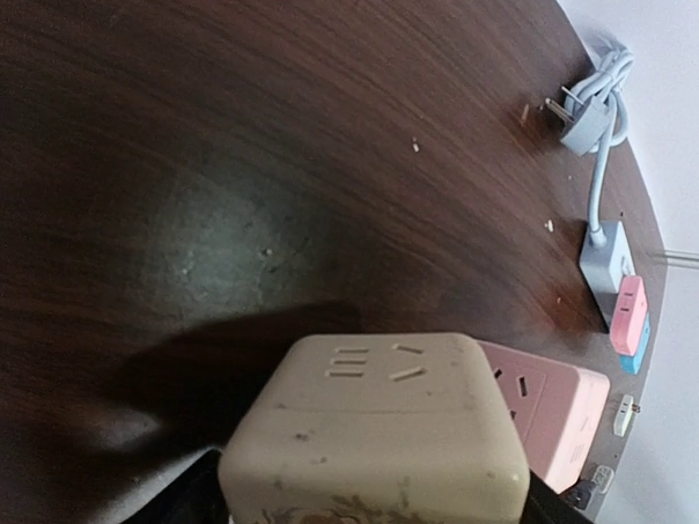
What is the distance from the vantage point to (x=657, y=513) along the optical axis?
1.849ft

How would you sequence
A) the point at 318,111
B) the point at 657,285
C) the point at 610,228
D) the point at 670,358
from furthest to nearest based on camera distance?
the point at 670,358, the point at 657,285, the point at 610,228, the point at 318,111

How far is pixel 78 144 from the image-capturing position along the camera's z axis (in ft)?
0.239

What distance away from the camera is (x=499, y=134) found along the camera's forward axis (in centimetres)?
17.3

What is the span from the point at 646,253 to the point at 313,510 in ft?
1.981

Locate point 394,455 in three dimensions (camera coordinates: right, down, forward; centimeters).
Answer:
(0.7, 3.2, 5.9)

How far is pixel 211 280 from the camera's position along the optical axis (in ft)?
0.321

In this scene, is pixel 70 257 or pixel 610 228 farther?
pixel 610 228

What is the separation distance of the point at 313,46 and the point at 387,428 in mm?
107

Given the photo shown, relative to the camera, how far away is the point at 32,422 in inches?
2.72

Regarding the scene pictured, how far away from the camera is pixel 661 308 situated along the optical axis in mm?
674

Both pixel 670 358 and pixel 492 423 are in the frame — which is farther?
pixel 670 358

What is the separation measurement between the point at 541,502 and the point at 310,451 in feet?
0.161

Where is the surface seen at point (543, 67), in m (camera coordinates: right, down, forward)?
(0.120, -0.122, 0.203)

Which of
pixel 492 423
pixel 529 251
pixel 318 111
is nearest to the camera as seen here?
pixel 492 423

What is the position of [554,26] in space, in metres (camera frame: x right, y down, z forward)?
(0.144, -0.169, 0.216)

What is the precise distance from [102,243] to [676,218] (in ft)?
2.561

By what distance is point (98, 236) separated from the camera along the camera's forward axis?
79 mm

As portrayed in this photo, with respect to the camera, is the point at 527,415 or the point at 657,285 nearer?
the point at 527,415

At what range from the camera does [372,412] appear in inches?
2.81

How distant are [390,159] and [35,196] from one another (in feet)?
0.356

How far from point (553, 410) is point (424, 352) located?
0.230 ft

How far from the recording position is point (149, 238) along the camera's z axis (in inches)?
3.42
